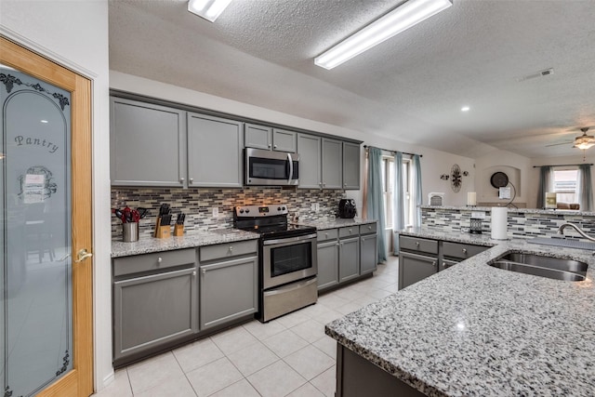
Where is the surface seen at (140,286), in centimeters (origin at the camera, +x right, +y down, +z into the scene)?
(-122, 69, 206)

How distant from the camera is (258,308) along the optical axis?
2795 mm

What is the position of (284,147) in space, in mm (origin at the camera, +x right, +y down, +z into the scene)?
(-159, -648, 3352)

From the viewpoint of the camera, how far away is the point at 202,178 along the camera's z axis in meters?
2.67

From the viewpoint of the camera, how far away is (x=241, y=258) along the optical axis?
2.65 meters

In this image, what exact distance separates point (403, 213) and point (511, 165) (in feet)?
17.3

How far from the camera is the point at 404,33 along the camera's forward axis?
2244mm

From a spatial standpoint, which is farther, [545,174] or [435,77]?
[545,174]

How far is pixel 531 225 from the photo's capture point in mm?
2643

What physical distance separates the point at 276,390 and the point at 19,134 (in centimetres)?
221

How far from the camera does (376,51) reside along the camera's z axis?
2.54m

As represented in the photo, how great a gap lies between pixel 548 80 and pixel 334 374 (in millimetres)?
4001

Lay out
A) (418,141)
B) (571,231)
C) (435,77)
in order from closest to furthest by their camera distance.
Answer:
(571,231)
(435,77)
(418,141)

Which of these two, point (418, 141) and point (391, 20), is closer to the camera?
point (391, 20)

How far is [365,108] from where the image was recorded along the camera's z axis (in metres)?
4.08

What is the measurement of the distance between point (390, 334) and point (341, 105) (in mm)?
3515

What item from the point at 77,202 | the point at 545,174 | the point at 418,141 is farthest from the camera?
the point at 545,174

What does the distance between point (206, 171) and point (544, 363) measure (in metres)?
2.65

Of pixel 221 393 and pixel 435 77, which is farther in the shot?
pixel 435 77

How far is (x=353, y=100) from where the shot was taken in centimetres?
379

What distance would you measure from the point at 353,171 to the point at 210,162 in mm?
2373

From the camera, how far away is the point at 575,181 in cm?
762

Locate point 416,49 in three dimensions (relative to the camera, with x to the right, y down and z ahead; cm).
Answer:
(112, -139, 247)
